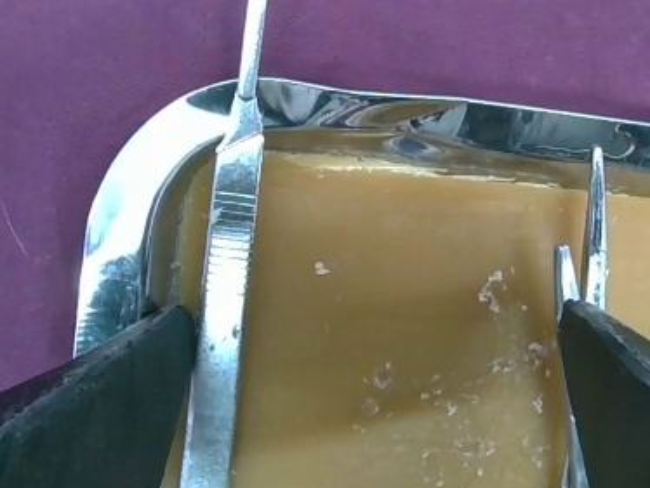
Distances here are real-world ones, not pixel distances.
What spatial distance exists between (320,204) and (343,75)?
30 mm

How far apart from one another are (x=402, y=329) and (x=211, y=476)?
0.178 ft

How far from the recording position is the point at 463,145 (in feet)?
0.494

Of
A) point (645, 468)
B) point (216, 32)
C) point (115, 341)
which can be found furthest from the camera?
point (216, 32)

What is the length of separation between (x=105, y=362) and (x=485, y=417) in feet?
0.316

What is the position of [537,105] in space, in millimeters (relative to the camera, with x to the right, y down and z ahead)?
(52, -34, 159)

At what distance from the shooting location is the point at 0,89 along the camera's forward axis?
150mm

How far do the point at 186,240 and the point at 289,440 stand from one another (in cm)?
5.3

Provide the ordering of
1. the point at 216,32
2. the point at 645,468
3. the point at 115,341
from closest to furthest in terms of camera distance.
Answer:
1. the point at 645,468
2. the point at 115,341
3. the point at 216,32

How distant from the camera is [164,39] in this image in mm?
150

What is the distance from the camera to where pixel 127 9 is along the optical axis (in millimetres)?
149

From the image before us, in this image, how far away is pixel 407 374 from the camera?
0.166m

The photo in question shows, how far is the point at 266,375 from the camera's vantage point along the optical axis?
0.163 metres

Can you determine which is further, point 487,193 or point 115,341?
point 487,193

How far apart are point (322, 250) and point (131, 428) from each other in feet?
0.188

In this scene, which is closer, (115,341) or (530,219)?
(115,341)

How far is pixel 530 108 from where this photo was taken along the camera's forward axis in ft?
0.486

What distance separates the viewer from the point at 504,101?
0.518ft

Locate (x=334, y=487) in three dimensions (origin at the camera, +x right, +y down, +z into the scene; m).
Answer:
(0.003, 0.059, 0.169)

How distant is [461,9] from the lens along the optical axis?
15.4cm

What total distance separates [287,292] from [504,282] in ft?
0.173

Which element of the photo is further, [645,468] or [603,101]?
[603,101]

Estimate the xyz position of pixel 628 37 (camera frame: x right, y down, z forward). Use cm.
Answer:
(7.5, -5.1, 15.7)
